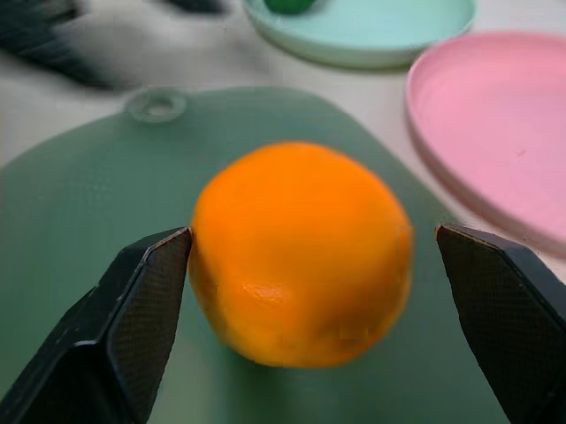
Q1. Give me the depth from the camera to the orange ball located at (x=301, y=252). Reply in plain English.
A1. Looks like 8.5 cm.

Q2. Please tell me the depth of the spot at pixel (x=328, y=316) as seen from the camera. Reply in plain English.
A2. 8.4 cm.

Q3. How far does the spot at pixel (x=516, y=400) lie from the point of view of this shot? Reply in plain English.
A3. Approximately 6.7 cm.

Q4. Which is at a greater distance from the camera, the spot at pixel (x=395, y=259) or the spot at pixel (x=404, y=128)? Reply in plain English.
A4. The spot at pixel (x=404, y=128), by depth.

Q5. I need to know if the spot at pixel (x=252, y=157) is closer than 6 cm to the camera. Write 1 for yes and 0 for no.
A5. 0

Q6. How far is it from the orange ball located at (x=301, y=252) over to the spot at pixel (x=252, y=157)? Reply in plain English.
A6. approx 3.7 cm

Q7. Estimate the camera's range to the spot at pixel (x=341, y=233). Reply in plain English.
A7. Close to 8.8 cm.

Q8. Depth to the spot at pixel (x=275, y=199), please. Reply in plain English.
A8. Close to 9.3 cm.

